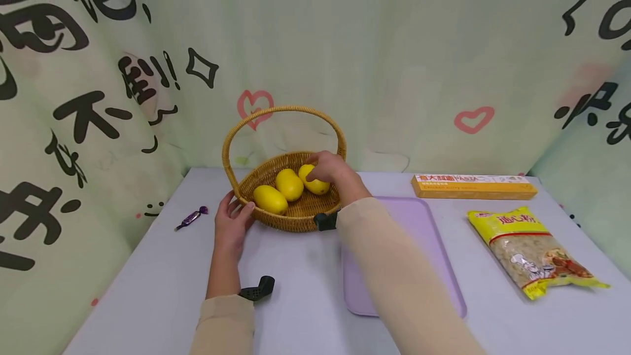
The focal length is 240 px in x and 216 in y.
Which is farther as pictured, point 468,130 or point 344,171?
point 468,130

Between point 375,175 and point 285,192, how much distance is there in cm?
27.2

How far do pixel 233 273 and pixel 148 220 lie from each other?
346 mm

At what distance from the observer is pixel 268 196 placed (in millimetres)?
557

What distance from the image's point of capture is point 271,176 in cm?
66.6

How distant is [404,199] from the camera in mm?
611

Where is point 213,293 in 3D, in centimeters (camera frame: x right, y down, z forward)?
(-15.7, 21.5, 40.2)

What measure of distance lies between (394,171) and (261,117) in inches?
16.17

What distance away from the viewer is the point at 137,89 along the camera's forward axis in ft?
1.758

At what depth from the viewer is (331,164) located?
0.443 metres

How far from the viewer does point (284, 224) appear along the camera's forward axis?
52.8 centimetres

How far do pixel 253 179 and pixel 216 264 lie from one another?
0.252 m

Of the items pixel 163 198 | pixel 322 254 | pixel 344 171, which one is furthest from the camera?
pixel 163 198

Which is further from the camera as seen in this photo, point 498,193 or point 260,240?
point 498,193

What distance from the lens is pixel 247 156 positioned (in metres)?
0.693

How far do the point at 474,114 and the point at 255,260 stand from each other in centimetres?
62.0

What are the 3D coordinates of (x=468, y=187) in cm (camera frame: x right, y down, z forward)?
(41.0, 2.9, 61.0)

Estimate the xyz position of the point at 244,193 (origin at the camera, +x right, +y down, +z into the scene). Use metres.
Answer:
(-0.156, 0.044, 0.600)

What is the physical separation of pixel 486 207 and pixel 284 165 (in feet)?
1.738

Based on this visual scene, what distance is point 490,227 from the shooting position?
0.515m

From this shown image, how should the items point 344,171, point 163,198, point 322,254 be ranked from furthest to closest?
point 163,198 > point 322,254 > point 344,171

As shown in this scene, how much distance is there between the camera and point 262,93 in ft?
1.888

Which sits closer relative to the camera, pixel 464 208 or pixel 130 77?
pixel 130 77
